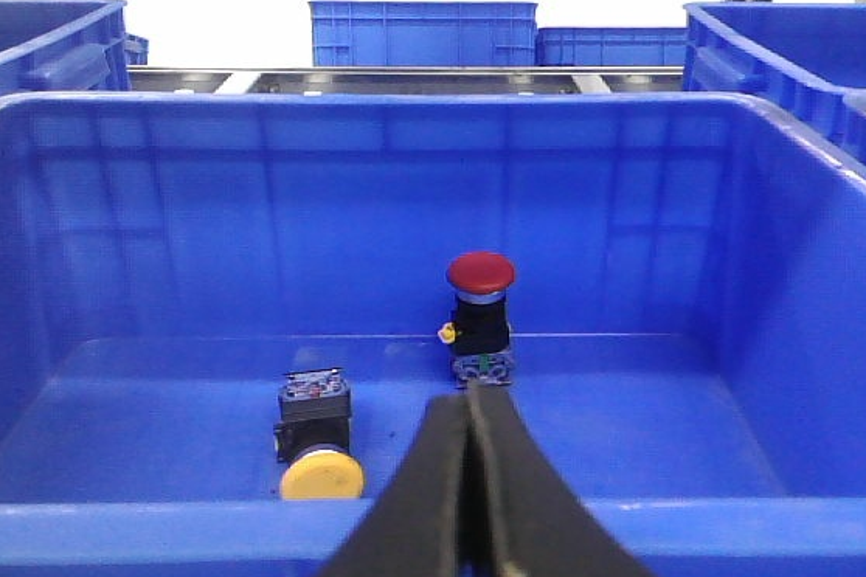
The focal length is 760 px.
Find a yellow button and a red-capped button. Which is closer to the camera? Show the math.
Yellow button: pixel (326, 473), depth ≈ 31.5 cm
Red-capped button: pixel (481, 273), depth ≈ 40.0 cm
Compare the depths: 31.5 < 40.0
Answer: yellow button
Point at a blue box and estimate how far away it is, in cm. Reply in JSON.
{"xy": [84, 48], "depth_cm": 54.4}
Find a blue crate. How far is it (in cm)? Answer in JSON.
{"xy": [730, 300], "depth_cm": 42.9}
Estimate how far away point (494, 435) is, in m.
0.097
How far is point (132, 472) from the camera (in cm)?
35.4
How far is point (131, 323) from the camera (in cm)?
44.8
